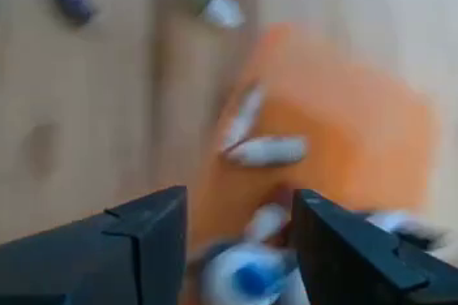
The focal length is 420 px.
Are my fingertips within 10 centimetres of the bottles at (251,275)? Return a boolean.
true
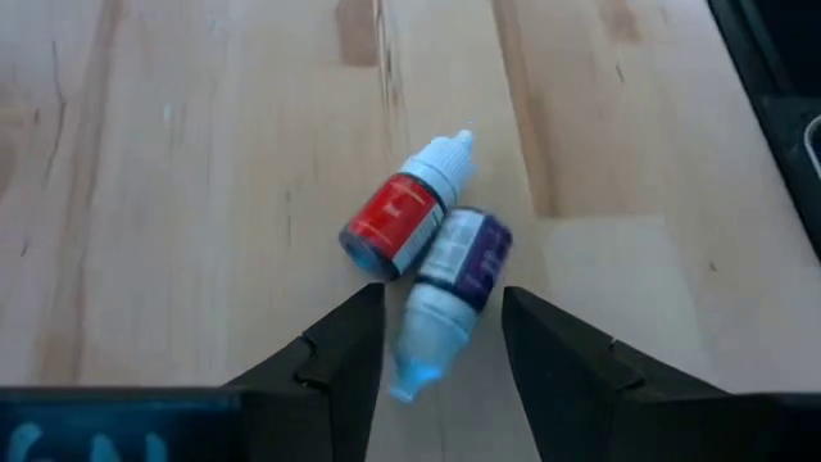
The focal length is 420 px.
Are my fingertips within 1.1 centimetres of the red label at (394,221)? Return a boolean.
false
